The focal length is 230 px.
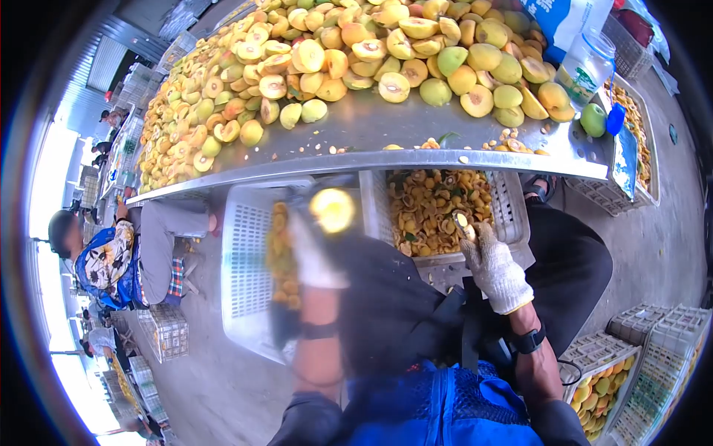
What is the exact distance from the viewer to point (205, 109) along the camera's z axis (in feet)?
1.338

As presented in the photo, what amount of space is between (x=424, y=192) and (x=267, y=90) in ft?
1.719

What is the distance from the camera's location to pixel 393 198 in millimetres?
711

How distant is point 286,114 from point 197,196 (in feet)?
3.328

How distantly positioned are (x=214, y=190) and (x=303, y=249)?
3.853ft

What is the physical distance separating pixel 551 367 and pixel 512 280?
0.568 ft

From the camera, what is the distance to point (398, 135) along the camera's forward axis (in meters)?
0.377

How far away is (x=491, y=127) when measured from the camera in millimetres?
338

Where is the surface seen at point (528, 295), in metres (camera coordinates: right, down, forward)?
(0.226, 0.101, 0.271)

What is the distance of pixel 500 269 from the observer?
0.291m

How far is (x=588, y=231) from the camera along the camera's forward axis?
288 millimetres

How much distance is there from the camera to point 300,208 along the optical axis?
0.787 ft

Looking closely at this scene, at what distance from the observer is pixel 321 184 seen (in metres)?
0.271

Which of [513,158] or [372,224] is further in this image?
[372,224]

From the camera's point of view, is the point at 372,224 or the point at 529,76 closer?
the point at 529,76

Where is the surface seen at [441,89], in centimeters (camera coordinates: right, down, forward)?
(11.8, -24.6, 34.1)

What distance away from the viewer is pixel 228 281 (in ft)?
2.035

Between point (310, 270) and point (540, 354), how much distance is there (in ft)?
1.172

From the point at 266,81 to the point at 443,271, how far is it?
28.21 inches

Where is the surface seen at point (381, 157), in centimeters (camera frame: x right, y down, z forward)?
(0.9, -10.1, 32.1)
